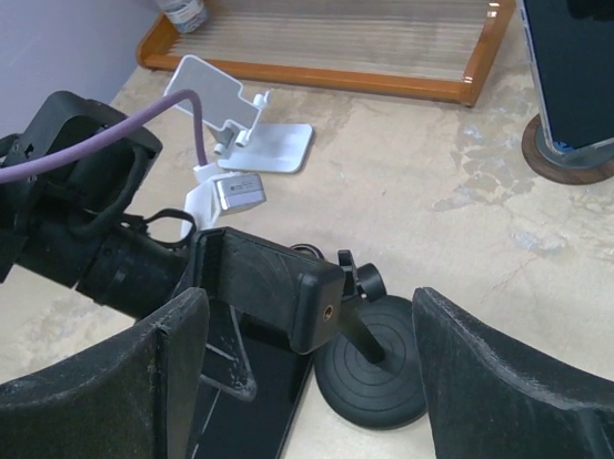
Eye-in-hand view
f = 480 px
Compared with the jaws, the phone at (579, 8) is off to the right.
The approach-axis offset between the TCP and the low round stand at (572, 169) is 236 millimeters.
The lateral correction needed for the low round stand at (572, 169) is to the right.
The approach-axis offset between the TCP and the phone at (579, 8) is 263 millimeters.
